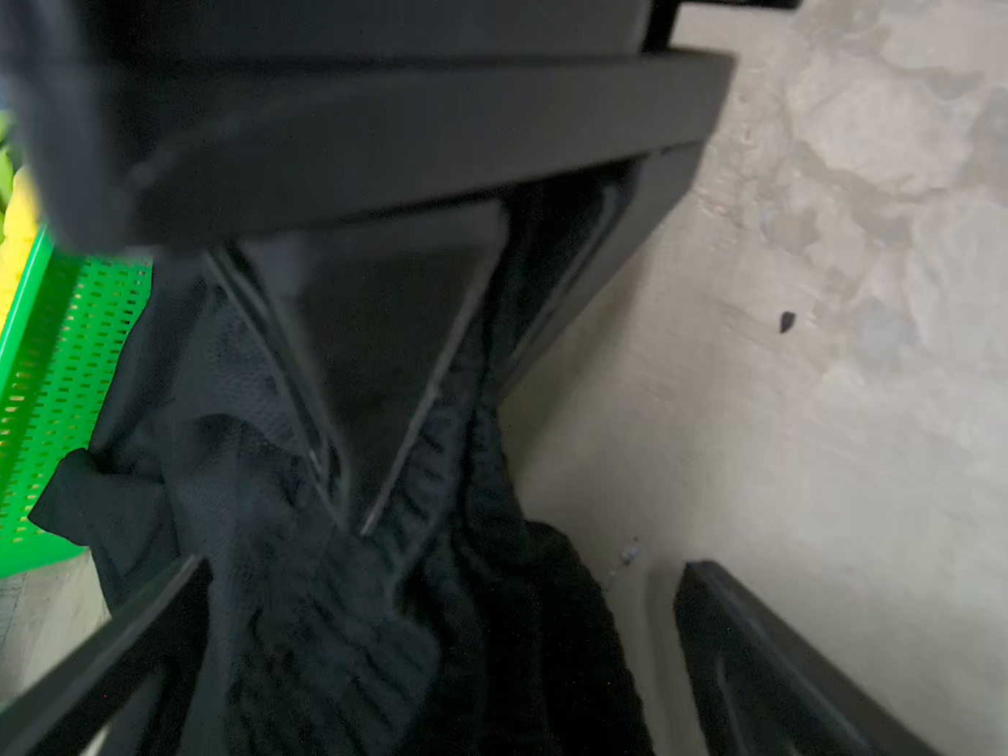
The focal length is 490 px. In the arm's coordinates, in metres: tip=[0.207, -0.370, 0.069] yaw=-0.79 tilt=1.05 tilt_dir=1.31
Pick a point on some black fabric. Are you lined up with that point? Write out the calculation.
Black fabric: at (426, 636)
Where the gripper would land if lowered vertically: (460, 586)
Offset right in the picture ≈ 0.007 m (measured parallel to the ground, though from here the point appears left of the landing spot)
Offset up in the picture ≈ -0.004 m
Picture right, in the arm's axes = (cos(yaw), sin(yaw)) = (cos(-0.79), sin(-0.79)) = (0.704, -0.710)
Picture up, in the arm's axes = (-sin(yaw), cos(yaw)) = (0.710, 0.704)
Move = offset right * picture right + offset up * picture up = 0.007 * (0.704, -0.710) + (-0.004) * (0.710, 0.704) = (0.002, -0.008) m
Goal = tip + move = (0.207, -0.370) + (0.002, -0.008) = (0.209, -0.378) m
Distance to move = sqrt(0.002^2 + (-0.008)^2) = 0.008 m
Lined up (within 0.02 m)? 0.008 < 0.02, so yes
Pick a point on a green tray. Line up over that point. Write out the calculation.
Green tray: at (78, 303)
Where the gripper would land if lowered vertically: (460, 586)
Offset right in the picture ≈ -0.307 m
Offset up in the picture ≈ 0.132 m
Picture right, in the arm's axes = (cos(yaw), sin(yaw)) = (cos(-0.79), sin(-0.79)) = (0.704, -0.710)
Picture up, in the arm's axes = (-sin(yaw), cos(yaw)) = (0.710, 0.704)
Move = offset right * picture right + offset up * picture up = -0.307 * (0.704, -0.710) + 0.132 * (0.710, 0.704) = (-0.122, 0.311) m
Goal = tip + move = (0.207, -0.370) + (-0.122, 0.311) = (0.085, -0.059) m
Distance to move = sqrt((-0.122)^2 + 0.311^2) = 0.334 m
Already lined up (within 0.02 m)? 0.334 >= 0.02, so no
